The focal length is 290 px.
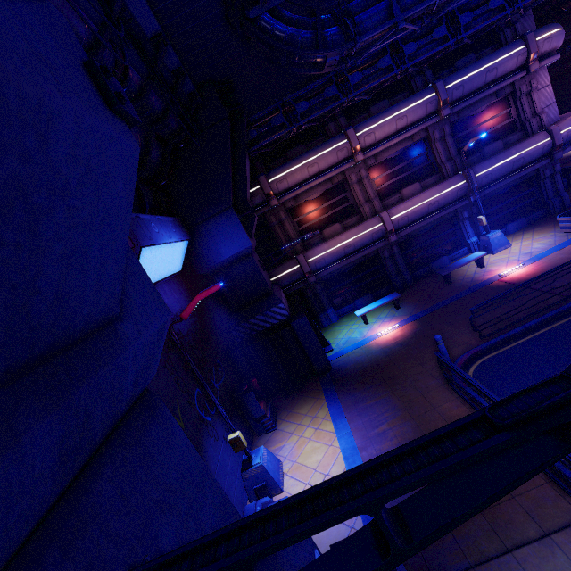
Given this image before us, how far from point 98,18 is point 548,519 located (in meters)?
13.0

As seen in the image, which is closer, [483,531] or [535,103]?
[483,531]

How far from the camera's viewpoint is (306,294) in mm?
17031

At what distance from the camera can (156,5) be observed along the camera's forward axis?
6.91m

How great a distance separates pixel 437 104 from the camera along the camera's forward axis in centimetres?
1462

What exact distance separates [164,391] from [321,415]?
5751mm

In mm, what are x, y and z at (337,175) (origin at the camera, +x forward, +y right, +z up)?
(15883, 2904, 6130)

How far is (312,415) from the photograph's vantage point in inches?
418

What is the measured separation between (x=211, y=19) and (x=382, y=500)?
1123cm

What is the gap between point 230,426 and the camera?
8195 millimetres

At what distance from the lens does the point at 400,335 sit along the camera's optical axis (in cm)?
1269

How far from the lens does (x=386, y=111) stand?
1455 centimetres

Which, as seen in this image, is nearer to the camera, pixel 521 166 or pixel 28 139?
pixel 28 139

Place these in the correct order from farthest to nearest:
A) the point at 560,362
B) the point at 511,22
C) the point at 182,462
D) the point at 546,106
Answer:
1. the point at 546,106
2. the point at 511,22
3. the point at 560,362
4. the point at 182,462

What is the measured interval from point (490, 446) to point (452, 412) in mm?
8436

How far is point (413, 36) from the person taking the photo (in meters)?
11.9

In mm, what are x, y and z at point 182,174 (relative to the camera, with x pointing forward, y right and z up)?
(11477, -4142, 4465)

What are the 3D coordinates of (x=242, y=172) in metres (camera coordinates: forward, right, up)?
(12.18, -1.85, 4.81)

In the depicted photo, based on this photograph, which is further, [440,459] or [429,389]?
[429,389]

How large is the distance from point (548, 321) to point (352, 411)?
7.22 metres

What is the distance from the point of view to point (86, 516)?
4.35 ft

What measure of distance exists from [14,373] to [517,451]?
6.64ft

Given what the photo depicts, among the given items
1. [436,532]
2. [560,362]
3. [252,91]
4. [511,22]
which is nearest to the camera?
[436,532]
